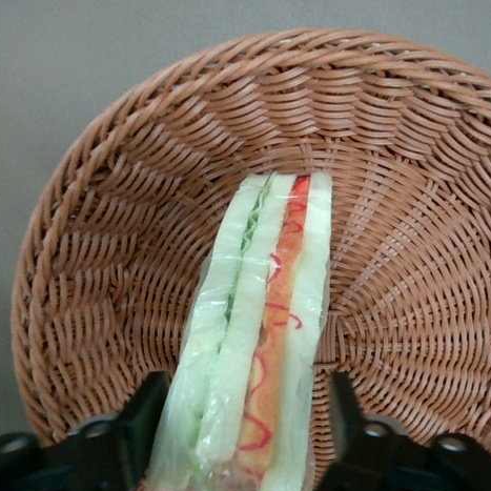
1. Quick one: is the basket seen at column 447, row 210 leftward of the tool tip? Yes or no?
no
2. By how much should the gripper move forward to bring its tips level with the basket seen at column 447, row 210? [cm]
Approx. 6.8 cm.
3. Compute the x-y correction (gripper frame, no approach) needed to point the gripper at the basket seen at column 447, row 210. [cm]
The in-plane displacement from the gripper axis to the basket seen at column 447, row 210 amounts to 10.2 cm right and 6.7 cm up.
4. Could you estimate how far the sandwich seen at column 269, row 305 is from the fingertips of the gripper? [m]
The fingertips are 0.035 m from the sandwich seen at column 269, row 305.
